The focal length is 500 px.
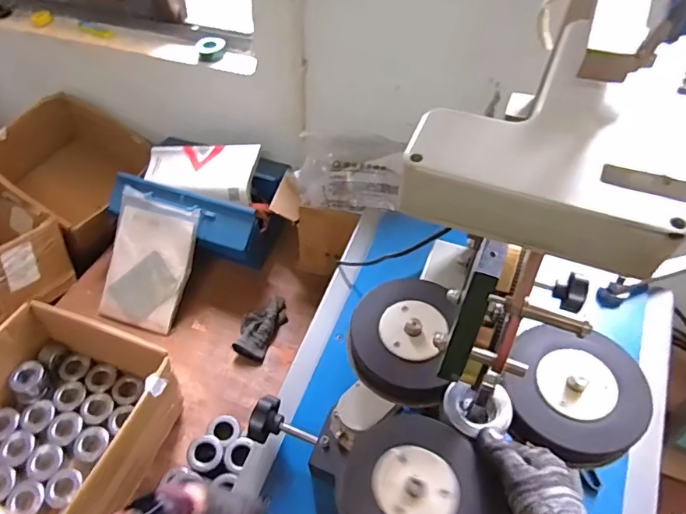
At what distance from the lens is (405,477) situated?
1.548 ft

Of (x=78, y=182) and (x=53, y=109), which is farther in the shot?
(x=78, y=182)

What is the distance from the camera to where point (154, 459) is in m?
0.843

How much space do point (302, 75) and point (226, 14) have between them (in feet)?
1.995

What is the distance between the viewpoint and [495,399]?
1.685 ft

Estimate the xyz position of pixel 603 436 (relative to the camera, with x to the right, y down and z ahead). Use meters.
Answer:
(0.239, 0.169, 0.511)

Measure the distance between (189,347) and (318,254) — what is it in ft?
1.125

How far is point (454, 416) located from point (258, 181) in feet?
2.412

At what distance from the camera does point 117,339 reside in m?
0.930

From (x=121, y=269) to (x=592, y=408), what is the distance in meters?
0.894

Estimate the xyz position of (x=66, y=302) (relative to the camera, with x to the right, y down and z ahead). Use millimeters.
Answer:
(-641, 106, 1082)

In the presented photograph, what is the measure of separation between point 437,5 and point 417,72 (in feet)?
0.356

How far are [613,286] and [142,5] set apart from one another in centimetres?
112.1

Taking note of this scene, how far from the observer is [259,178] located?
3.622 ft

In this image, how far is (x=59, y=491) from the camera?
0.766 m

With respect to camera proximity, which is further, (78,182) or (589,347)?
(78,182)

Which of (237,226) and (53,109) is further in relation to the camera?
(53,109)

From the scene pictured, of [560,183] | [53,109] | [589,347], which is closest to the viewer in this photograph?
[560,183]

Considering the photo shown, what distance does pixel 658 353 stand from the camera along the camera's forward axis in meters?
0.797

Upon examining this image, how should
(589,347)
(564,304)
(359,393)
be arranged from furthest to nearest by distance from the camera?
(564,304)
(359,393)
(589,347)

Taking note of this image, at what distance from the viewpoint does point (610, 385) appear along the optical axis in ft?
1.738

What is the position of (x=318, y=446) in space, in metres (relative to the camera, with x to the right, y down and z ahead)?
(-0.034, 0.242, 0.639)

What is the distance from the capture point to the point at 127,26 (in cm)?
116.4
